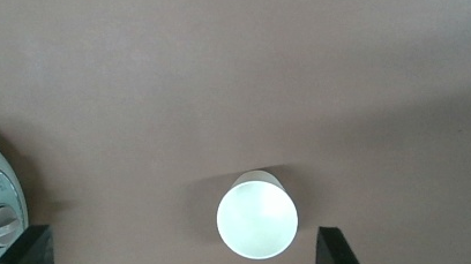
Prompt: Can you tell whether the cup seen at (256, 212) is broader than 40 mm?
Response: yep

